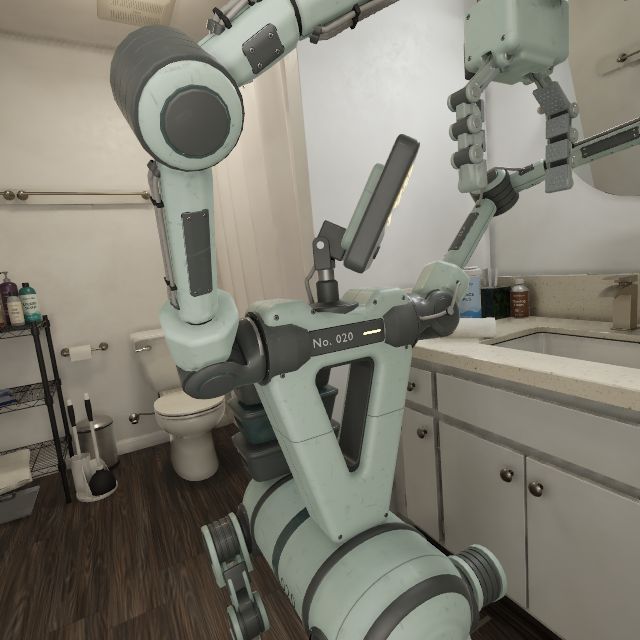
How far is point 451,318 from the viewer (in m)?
0.73

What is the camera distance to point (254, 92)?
1.65 metres

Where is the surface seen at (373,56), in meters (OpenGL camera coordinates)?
(0.183, 0.903, -1.342)

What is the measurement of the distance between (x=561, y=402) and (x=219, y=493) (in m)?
1.68

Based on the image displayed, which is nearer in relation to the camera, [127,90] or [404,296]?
[127,90]

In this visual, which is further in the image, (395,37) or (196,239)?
(395,37)

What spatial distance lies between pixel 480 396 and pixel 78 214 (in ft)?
7.96

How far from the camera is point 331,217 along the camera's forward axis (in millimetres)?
1314

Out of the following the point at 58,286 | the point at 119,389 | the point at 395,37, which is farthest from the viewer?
the point at 119,389

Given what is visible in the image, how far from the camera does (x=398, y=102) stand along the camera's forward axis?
4.616 feet

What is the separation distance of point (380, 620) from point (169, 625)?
108.2cm

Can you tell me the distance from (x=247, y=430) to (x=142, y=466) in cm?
188.6

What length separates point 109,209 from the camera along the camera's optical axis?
2423 mm

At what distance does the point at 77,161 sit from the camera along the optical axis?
2.32 meters

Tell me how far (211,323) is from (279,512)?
0.51 m

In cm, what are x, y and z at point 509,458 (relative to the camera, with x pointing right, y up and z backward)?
(50.2, -36.7, -103.8)

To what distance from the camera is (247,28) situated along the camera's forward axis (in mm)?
291

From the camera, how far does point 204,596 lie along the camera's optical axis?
1368mm

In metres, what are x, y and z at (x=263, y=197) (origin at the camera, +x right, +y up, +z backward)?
(-0.270, 0.586, -1.871)

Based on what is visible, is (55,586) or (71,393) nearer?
(55,586)

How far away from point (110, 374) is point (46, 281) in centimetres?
66.5

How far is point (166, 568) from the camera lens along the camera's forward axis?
1.52 meters

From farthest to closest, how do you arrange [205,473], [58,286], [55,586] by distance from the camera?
1. [58,286]
2. [205,473]
3. [55,586]
